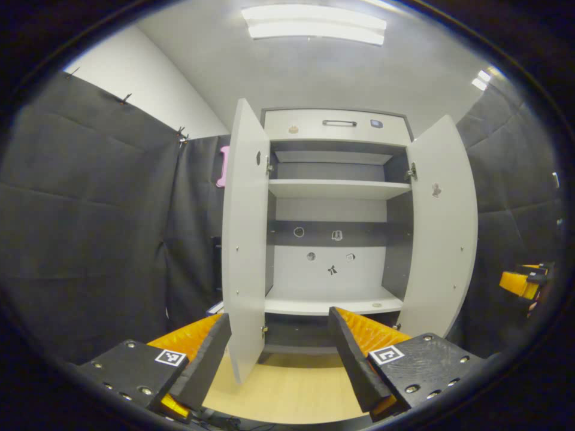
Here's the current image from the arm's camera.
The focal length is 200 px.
(1) Depth estimate for the shoe cabinet at (335, 209), please. Report lengths in inches.
Solution: ~30.1 inches
(2) Estimate how far from the lens point (209, 140) is. Report lengths in inches.
Solution: ~40.0 inches
(3) How far off is point (372, 139) from whoever took this picture? Report lengths in inches.
Solution: ~22.3 inches
(4) What's the camera depth reading for point (338, 121)? Report lengths in inches.
Solution: ~22.3 inches
